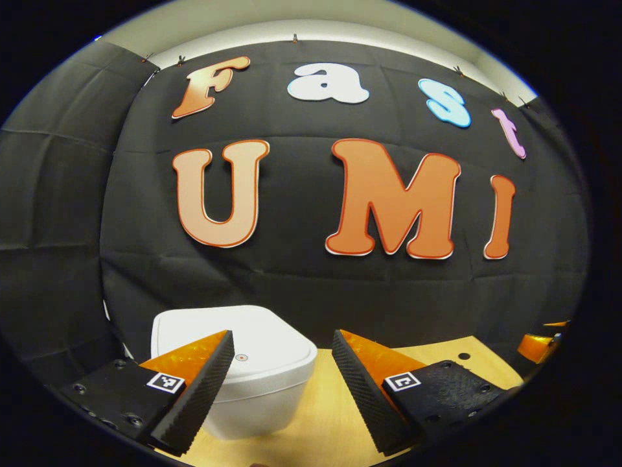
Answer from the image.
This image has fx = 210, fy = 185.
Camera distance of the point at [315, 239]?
20.1 inches
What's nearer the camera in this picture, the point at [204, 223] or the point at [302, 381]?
the point at [302, 381]
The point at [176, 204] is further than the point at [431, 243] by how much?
3.0 inches
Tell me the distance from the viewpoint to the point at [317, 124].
18.7 inches
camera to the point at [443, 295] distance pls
20.3 inches
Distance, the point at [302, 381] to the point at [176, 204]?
25.4 inches
